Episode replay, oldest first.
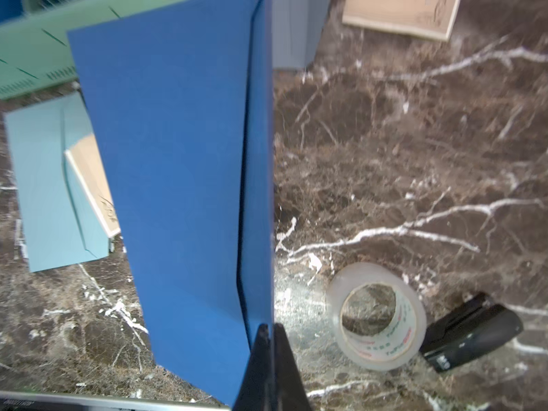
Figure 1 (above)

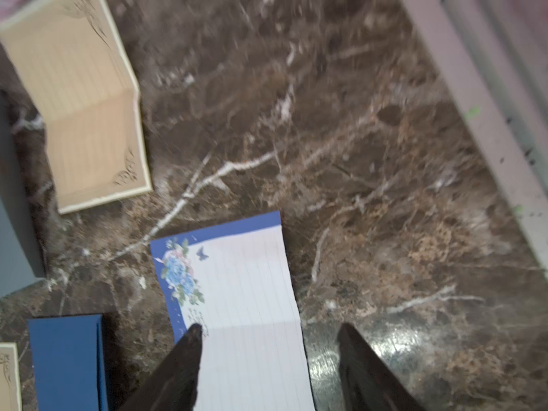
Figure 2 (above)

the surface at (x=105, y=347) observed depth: 23.5 centimetres.
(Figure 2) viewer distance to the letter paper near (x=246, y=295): 19.4 centimetres.
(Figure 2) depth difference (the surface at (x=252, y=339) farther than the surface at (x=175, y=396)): 12.8 centimetres.
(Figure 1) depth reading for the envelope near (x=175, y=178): 10.8 centimetres.
